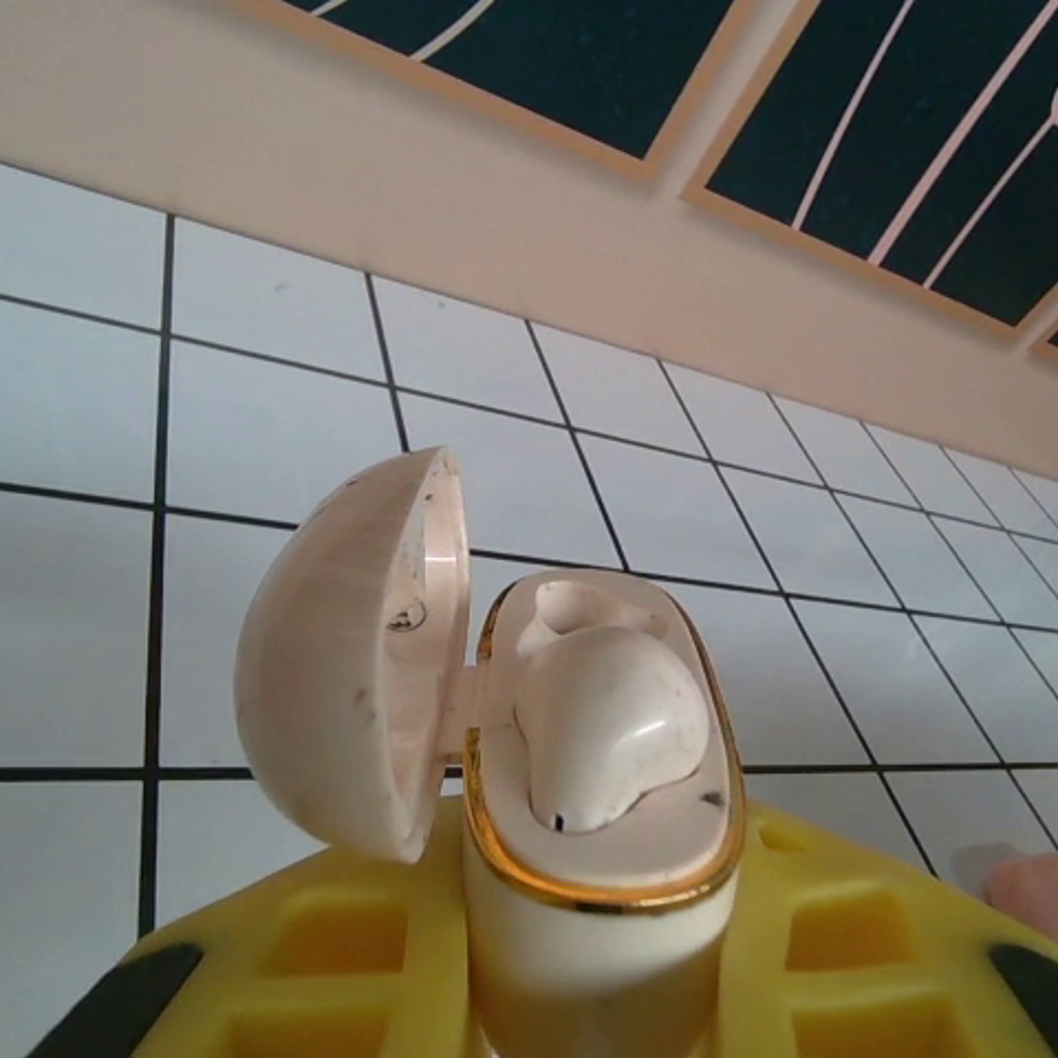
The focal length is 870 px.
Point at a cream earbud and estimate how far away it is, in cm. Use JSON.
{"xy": [609, 706], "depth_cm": 6.5}
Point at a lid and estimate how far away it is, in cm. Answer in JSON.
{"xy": [351, 651], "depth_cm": 5.8}
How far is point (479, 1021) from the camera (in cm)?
6.9
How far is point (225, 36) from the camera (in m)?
0.376
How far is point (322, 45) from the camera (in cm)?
38.8
